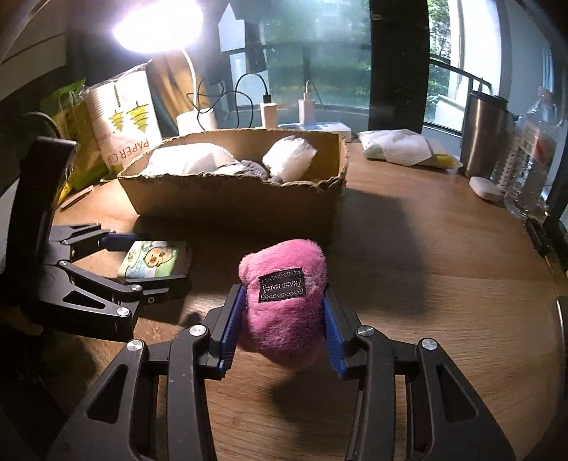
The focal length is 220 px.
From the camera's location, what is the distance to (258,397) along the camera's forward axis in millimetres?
107

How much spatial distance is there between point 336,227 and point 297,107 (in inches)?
18.09

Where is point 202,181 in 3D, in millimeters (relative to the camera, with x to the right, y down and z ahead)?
(-66, -43, 174)

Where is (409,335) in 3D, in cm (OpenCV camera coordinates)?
(9.4, 7.6, 12.6)

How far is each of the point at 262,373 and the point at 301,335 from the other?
0.183 ft

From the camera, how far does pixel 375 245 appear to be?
19.4cm

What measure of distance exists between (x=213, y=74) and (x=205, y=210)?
1.508ft

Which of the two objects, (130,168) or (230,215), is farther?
(130,168)

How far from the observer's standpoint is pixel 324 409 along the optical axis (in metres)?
0.098

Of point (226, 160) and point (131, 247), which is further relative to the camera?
point (226, 160)

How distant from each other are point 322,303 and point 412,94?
526 mm

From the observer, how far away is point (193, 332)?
2.96 inches

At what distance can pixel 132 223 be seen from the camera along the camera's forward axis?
9.80 inches

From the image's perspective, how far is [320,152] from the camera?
0.838ft

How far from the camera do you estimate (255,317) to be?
10.0 cm

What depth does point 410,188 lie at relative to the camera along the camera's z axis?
26.5 centimetres

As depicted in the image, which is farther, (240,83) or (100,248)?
(240,83)

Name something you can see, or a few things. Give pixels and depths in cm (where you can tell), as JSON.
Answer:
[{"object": "pink plush toy", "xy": [284, 301], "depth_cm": 9.9}, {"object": "steel tumbler", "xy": [485, 135]}, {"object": "paper cup pack", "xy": [124, 121], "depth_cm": 31.4}, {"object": "box", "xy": [234, 202], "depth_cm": 18.5}]
